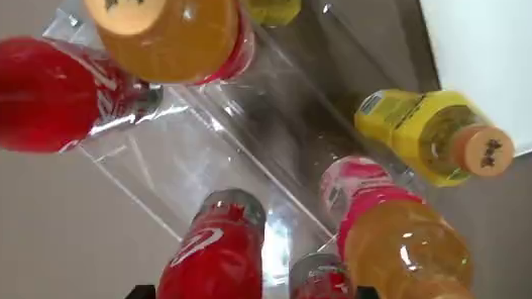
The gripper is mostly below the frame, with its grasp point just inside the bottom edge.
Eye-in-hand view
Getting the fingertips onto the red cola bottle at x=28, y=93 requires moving 8 centimetres left, 8 centimetres up and 1 centimetre back.
